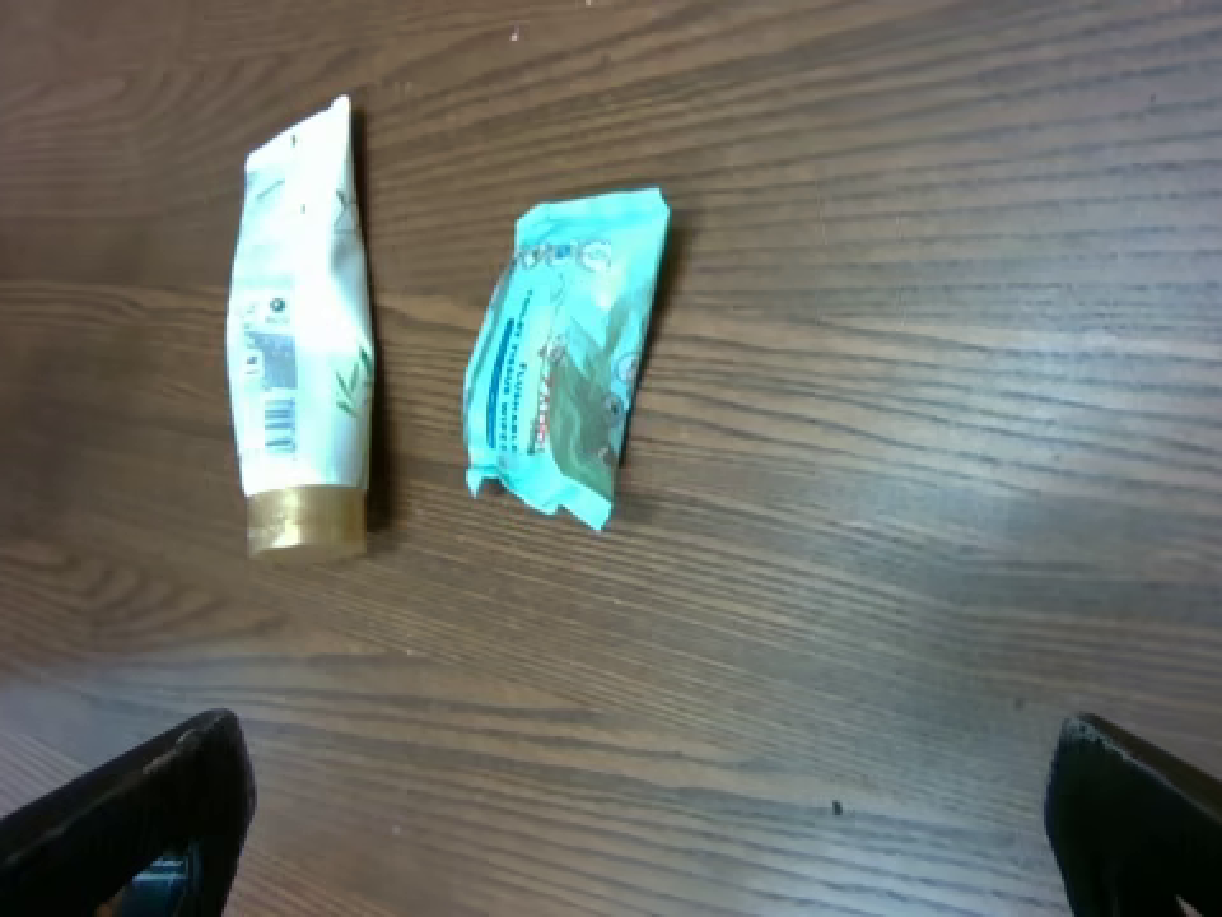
[INFO] the candy bag near (x=553, y=373) depth estimate: 295 mm
[INFO] width of the candy bag near (x=553, y=373) in scene: 60 mm
[INFO] est. length of the candy bag near (x=553, y=373): 119 mm
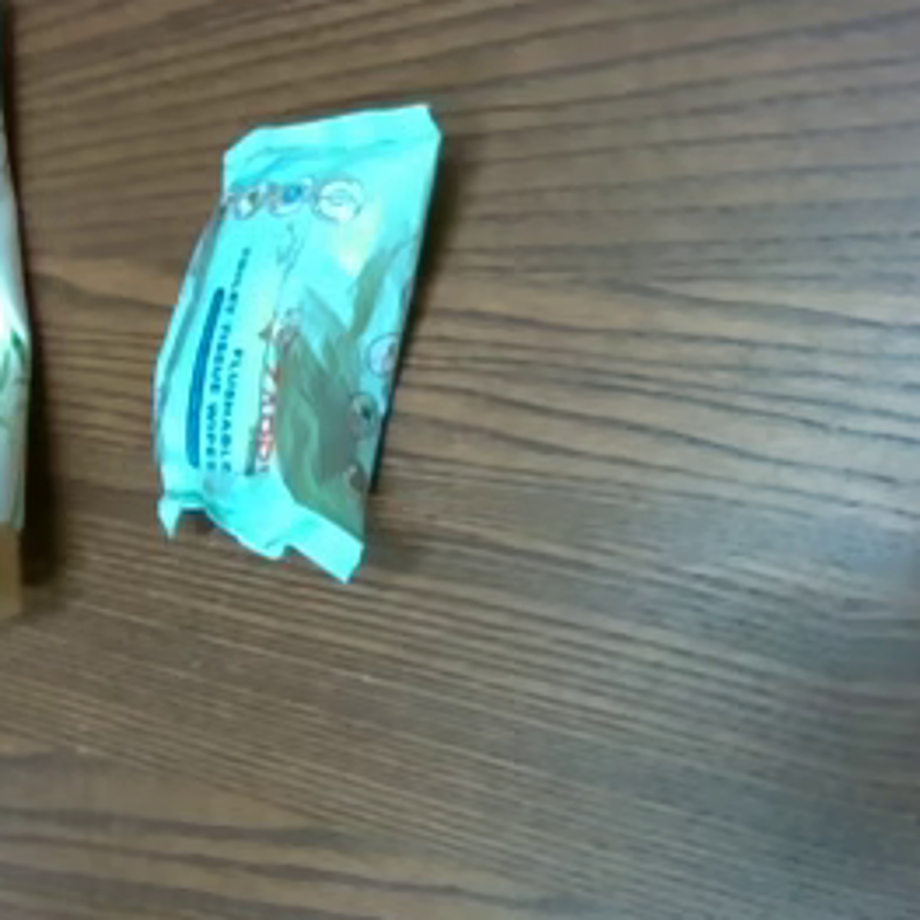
[INFO] the candy bag near (x=274, y=376) depth estimate: 290 mm
